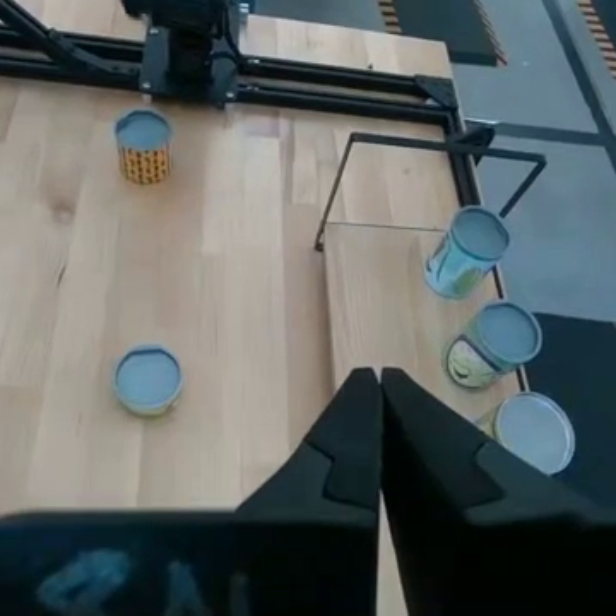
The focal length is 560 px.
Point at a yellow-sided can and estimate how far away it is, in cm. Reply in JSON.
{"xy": [142, 130], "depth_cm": 63.3}
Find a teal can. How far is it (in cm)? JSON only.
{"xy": [474, 245], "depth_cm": 55.5}
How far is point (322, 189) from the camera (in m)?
0.714
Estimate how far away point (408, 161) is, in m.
0.767
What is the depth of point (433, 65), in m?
0.867
